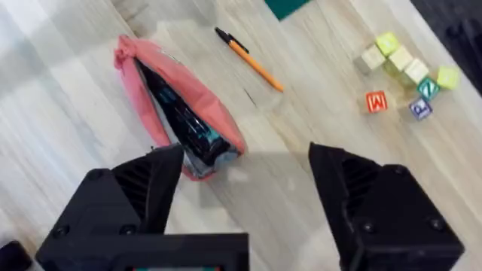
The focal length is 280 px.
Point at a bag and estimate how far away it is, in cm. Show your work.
Location: (192, 94)
Opposite edges: (118, 48), (226, 162)
Size in the image = √((226 - 118)² + (162 - 48)²) = 157 px
Real size ≈ 20.4 cm
Depth = focal length · real size / size in the image = 280 · 20.4 / 157 = 36.4 cm
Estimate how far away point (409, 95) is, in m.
0.443
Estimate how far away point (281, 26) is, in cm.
44.7
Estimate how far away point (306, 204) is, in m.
0.435
